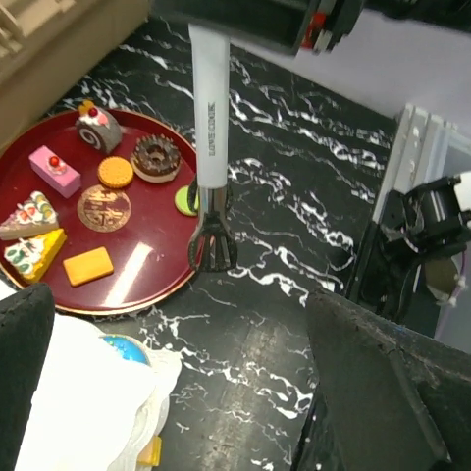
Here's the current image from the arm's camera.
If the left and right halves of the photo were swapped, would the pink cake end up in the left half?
no
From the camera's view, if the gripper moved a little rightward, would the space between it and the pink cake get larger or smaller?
larger
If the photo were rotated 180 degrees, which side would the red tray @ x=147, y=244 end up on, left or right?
right
